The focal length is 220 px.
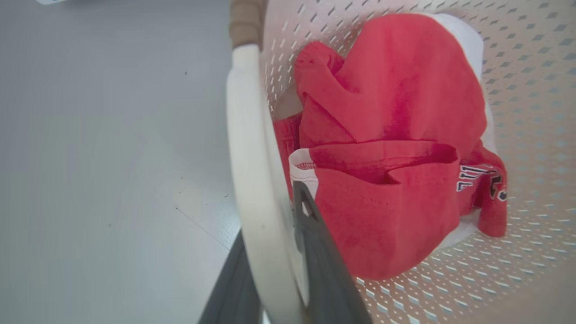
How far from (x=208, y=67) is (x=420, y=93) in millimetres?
180

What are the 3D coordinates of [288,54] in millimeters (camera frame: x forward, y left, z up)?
(142, -1, 65)

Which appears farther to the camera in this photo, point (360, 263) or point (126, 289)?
point (126, 289)

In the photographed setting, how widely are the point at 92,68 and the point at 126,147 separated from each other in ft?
0.25

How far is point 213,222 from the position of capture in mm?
212

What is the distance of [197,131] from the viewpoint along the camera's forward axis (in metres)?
0.21

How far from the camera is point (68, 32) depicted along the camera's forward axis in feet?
0.60

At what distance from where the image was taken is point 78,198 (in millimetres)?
191

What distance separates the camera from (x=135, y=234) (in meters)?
0.20

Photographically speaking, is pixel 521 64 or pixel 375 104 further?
pixel 521 64

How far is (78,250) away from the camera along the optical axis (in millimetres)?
193

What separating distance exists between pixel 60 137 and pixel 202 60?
0.14 metres

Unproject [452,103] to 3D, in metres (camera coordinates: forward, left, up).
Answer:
(0.157, -0.122, 0.037)

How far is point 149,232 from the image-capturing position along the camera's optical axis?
20.3 cm

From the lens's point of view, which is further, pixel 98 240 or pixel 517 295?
pixel 98 240

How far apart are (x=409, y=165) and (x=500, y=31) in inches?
6.18

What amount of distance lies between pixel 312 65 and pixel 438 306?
0.590 feet

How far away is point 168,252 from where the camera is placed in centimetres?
20.6

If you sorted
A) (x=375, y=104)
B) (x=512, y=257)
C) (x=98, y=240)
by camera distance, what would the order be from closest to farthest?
(x=375, y=104)
(x=512, y=257)
(x=98, y=240)

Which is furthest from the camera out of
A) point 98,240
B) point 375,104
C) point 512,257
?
point 98,240

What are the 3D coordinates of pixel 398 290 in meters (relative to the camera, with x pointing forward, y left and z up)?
(0.156, -0.083, -0.101)

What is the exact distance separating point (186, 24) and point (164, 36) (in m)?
0.02

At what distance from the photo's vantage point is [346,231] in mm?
136
